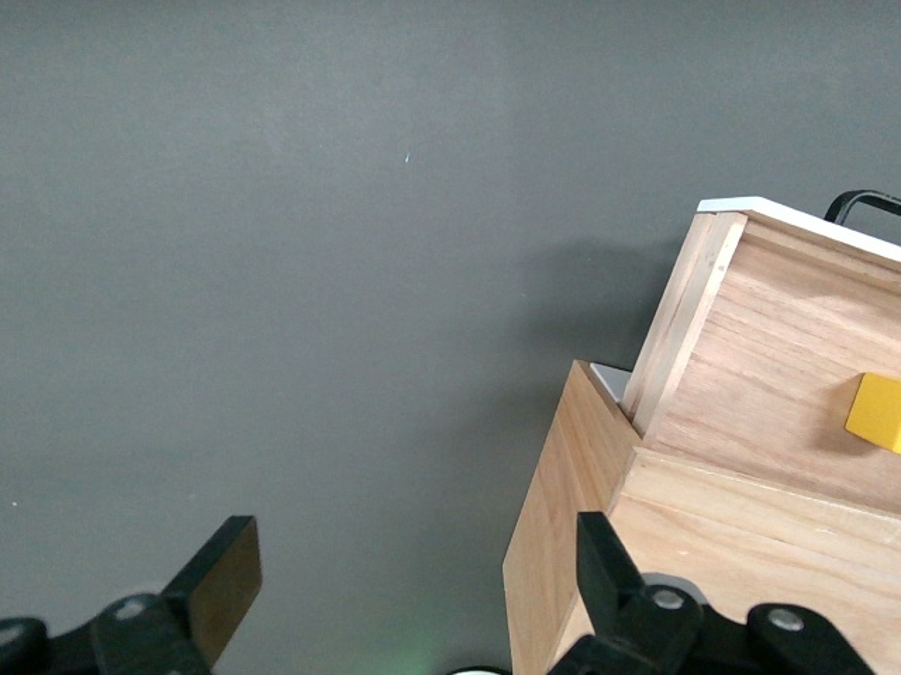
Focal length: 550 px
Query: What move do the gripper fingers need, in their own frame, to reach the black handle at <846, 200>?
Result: right 279 millimeters; up 142 millimeters; forward 221 millimeters
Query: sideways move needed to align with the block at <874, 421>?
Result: right 322 millimeters
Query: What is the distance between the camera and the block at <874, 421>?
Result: 401 millimeters
